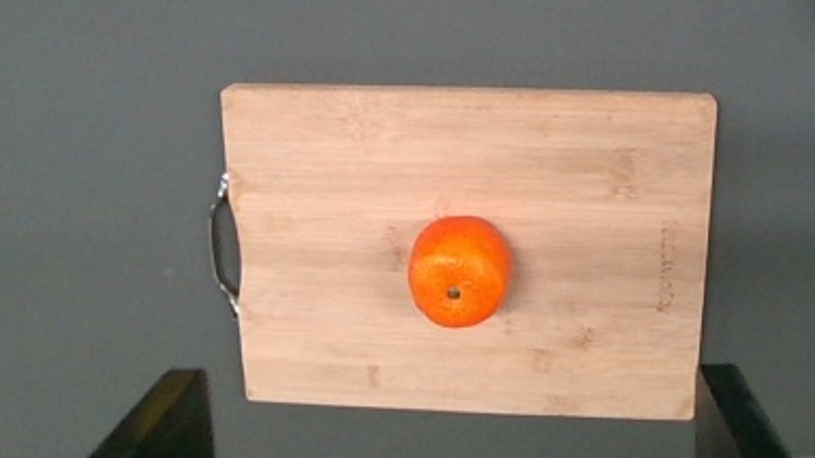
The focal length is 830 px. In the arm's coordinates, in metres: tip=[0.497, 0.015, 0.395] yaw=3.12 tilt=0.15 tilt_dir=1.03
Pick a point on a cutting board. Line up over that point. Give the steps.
Cutting board: pixel (595, 178)
Where the gripper would land: (537, 72)
Gap right in the image ≈ 0.039 m
Gap up in the image ≈ -0.070 m
Image right, in the arm's axes = (cos(yaw), sin(yaw)) = (cos(3.12), sin(3.12)) = (-1.000, 0.022)
Image up, in the arm's axes = (-sin(yaw), cos(yaw)) = (-0.022, -1.000)
Move = gap right × image right + gap up × image up = 0.039 × (-1.000, 0.022) + (-0.070) × (-0.022, -1.000) = (-0.037, 0.071) m
Target = tip + move = (0.497, 0.015) + (-0.037, 0.071) = (0.460, 0.086) m
Distance to move = √((-0.037)² + 0.071²) = 0.080 m
Lined up before the move (within 0.02 m)? 0.080 ≥ 0.02, so no
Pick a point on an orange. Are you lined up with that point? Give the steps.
Orange: pixel (463, 257)
Where the gripper would land: (537, 72)
Gap right in the image ≈ -0.046 m
Gap up in the image ≈ -0.106 m
Image right, in the arm's axes = (cos(yaw), sin(yaw)) = (cos(3.12), sin(3.12)) = (-1.000, 0.022)
Image up, in the arm's axes = (-sin(yaw), cos(yaw)) = (-0.022, -1.000)
Move = gap right × image right + gap up × image up = -0.046 × (-1.000, 0.022) + (-0.106) × (-0.022, -1.000) = (0.048, 0.105) m
Target = tip + move = (0.497, 0.015) + (0.048, 0.105) = (0.545, 0.120) m
Distance to move = √(0.048² + 0.105²) = 0.115 m
Lined up (within 0.02 m)? 0.115 ≥ 0.02, so no
